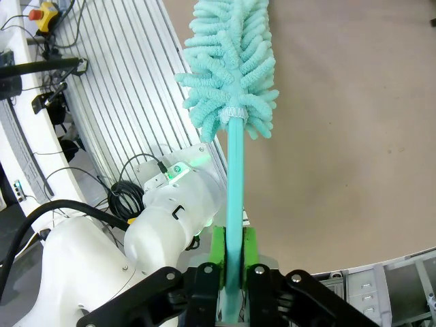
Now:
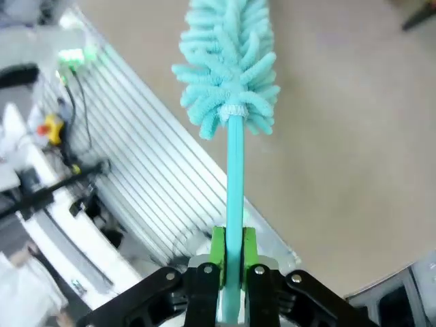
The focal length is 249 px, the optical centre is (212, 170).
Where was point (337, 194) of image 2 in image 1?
[299, 148]
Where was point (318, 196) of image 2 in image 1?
[279, 143]
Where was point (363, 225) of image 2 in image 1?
[315, 191]
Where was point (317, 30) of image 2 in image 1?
out of view
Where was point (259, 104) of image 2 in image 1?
moved
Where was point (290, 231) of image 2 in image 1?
hidden
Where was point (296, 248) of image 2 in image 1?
hidden
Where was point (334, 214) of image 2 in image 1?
[290, 169]
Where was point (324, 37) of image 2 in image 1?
out of view
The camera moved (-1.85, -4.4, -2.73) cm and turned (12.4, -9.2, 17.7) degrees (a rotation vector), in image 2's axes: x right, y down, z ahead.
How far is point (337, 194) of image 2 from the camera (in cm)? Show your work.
Same point in image 1: (299, 148)
Lens distortion: too large to triangulate
Depth ≈ 36.6 cm
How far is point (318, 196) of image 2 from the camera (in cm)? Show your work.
Same point in image 1: (279, 143)
Lens distortion: too large to triangulate
Depth ≈ 38.2 cm
